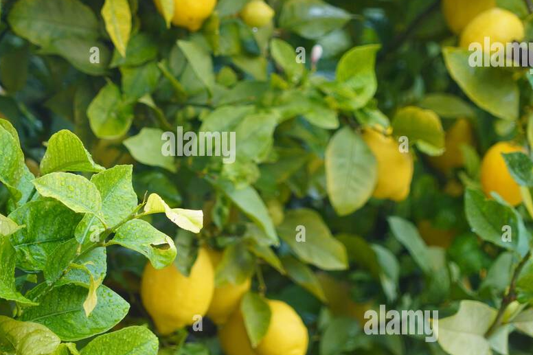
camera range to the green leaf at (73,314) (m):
1.14
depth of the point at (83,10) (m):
1.60
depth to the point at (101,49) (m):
1.61
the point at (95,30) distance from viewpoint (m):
1.61
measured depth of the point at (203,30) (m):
1.65
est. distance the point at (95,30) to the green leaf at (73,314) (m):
0.55
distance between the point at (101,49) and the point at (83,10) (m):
0.05
